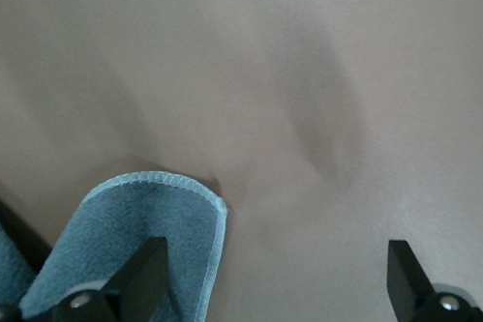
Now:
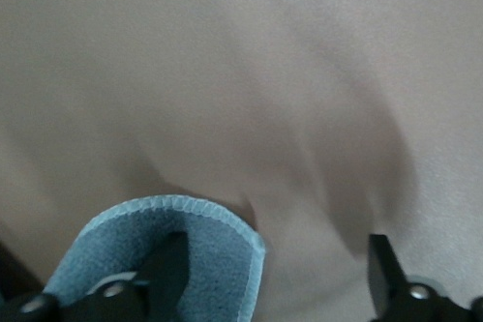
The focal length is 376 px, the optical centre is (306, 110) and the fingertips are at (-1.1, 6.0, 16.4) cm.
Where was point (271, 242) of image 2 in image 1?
[231, 204]
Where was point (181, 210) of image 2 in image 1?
[161, 182]
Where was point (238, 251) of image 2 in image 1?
[207, 214]
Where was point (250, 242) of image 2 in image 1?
[215, 205]
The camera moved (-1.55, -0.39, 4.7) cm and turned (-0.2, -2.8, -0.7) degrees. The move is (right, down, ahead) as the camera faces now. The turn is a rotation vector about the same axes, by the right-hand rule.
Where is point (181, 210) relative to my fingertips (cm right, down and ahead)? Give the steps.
In image 1: (161, 182)
Lens distortion: small
With the camera's turn undone = (161, 182) rotated by (0.2, 2.8, 0.7) degrees = (181, 178)
Shift in y = 178 - 210 = -32 px
Pixels from centre = 178 - 110 = 68 px
Depth = (focal length × move down - pixels from centre × move ahead) / shift = (376 × (-0.39) - 68 × 4.7) / (-32) = (-146.64 - 319.6) / (-32) = -466.24 / (-32) = 14.6 cm
Right of the camera = (x - centre x) × depth / focal length = (181 - 306) × 14.6 / 376 = -4.9 cm
Down from the camera = (y - centre y) × depth / focal length = (210 - 110) × 14.6 / 376 = 3.9 cm
From the fingertips = (right, down, depth) - fingertips = (-4.9, 3.9, 14.6) - (-1.1, 6.0, 16.4) = (-3.8, -2.1, -1.8) cm
Between the fingers? no
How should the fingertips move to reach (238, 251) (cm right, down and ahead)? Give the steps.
In image 1: (207, 214)
Lens distortion: small
With the camera's turn undone = (207, 214) rotated by (0.2, 2.8, 0.7) degrees = (225, 210)
Shift in y = 210 - 251 = -41 px
Pixels from centre = 210 - 110 = 100 px
Depth = (focal length × move down - pixels from centre × move ahead) / shift = (376 × (-0.39) - 100 × 4.7) / (-41) = (-146.64 - 470) / (-41) = -616.64 / (-41) = 15.0 cm
Right of the camera = (x - centre x) × depth / focal length = (238 - 306) × 15.0 / 376 = -2.7 cm
Down from the camera = (y - centre y) × depth / focal length = (251 - 110) × 15.0 / 376 = 5.6 cm
From the fingertips = (right, down, depth) - fingertips = (-2.7, 5.6, 15.0) - (-1.1, 6.0, 16.4) = (-1.6, -0.4, -1.4) cm
Between the fingers? yes
